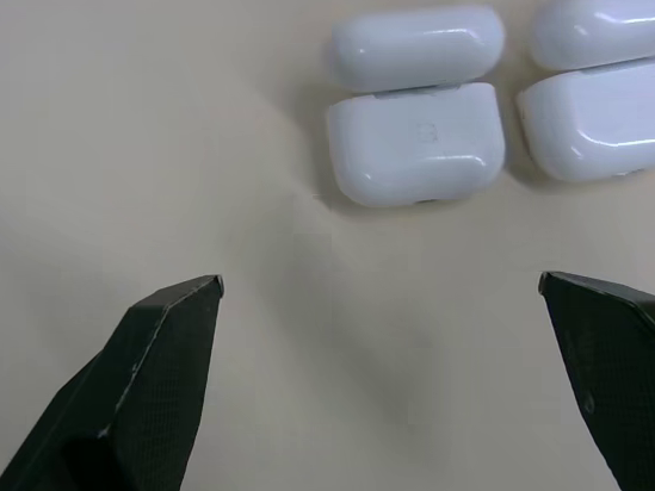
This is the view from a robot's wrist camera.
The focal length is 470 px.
The camera's distance to the surface at (371, 55) comes out to 125 mm.
The surface at (135, 331) and the surface at (363, 84) differ in depth, and the closer of them is the surface at (135, 331).
The surface at (641, 89) has a depth from the camera of 134 mm.
